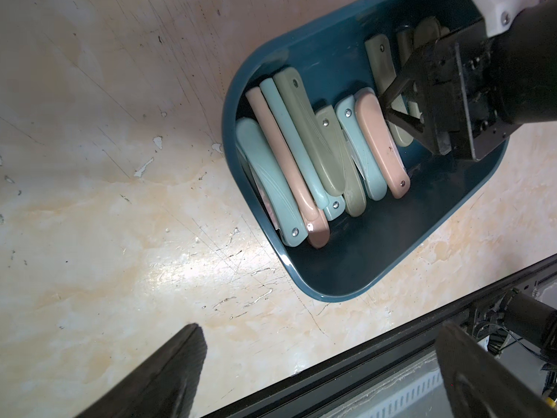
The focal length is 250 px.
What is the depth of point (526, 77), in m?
0.13
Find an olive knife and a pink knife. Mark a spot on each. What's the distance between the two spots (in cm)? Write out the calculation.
Olive knife: pixel (379, 60), depth ~ 21.5 cm
Pink knife: pixel (380, 139), depth ~ 21.6 cm
Offset across the image ~ 6.3 cm
Depth offset = 21.6 - 21.5 = 0.1 cm
Straight-line distance = sqrt(offset across the image**2 + depth offset**2) = sqrt(6.3**2 + 0.1**2) = 6.3 cm
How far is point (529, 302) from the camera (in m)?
0.41
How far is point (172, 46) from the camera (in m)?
0.15
